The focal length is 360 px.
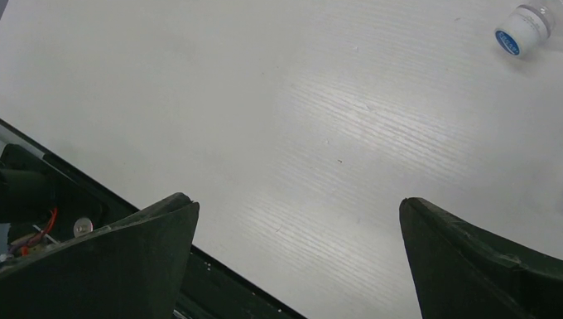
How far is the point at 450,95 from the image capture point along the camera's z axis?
302mm

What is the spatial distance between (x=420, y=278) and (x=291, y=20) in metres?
0.313

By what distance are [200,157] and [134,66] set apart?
0.154m

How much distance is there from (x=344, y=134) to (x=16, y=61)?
501mm

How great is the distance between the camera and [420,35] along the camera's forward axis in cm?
31.8

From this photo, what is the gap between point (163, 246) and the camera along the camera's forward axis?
119mm

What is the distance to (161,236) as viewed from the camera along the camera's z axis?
0.382 feet

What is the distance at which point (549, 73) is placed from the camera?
0.899ft

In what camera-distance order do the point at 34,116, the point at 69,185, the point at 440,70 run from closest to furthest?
the point at 440,70 < the point at 69,185 < the point at 34,116

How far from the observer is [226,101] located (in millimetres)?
389

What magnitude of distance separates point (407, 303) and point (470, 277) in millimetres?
239

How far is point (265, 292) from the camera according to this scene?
0.348 m

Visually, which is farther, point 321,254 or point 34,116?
point 34,116

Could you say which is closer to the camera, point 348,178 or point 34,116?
point 348,178

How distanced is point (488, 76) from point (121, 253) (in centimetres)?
30.9

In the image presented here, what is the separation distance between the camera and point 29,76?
20.48 inches

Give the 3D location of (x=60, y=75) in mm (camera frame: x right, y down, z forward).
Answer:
(-297, -113, 496)

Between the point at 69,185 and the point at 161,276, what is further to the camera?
the point at 69,185

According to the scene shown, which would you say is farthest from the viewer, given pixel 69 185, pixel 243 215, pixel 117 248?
pixel 69 185

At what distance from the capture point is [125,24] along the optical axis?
461mm

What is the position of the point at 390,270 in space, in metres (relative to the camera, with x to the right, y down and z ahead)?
(0.095, 0.096, 0.305)

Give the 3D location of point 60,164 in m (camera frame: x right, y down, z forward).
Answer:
(-0.286, 0.006, 0.476)

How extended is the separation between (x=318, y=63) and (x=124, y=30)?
0.874 ft
